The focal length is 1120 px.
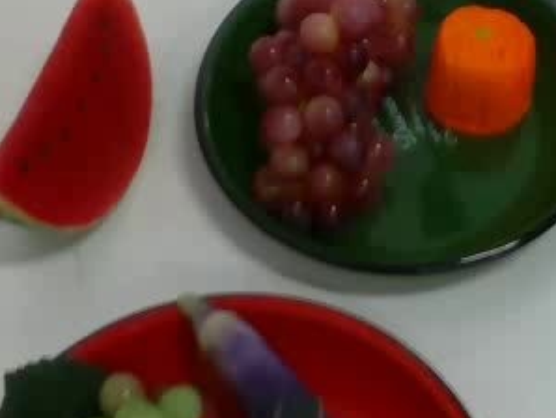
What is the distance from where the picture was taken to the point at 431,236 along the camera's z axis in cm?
58.7

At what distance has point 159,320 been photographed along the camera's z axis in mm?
532

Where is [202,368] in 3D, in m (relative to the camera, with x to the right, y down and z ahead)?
(-0.036, 0.075, 0.535)

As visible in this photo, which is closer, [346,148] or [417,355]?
[417,355]

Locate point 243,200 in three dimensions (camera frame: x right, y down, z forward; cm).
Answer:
(-1.7, -0.4, 57.3)

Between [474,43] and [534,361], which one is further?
[474,43]

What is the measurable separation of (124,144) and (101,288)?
0.077 metres

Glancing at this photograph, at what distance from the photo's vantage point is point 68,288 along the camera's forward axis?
1.933 feet

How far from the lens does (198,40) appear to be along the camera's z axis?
676 mm

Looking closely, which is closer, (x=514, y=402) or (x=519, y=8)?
(x=514, y=402)

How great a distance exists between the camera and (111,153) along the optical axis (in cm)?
59.5

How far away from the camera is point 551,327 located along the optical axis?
0.556 meters

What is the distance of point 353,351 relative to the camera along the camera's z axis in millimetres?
527

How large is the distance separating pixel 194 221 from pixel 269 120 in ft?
0.238

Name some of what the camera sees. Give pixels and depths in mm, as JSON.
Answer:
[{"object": "watermelon slice", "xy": [75, 103], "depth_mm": 575}, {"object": "purple eggplant", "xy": [245, 366], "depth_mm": 506}, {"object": "dark green plate", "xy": [536, 178], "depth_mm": 600}]

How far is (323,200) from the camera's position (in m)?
0.571

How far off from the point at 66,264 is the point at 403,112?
0.200 m

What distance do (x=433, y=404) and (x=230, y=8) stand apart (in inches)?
11.55
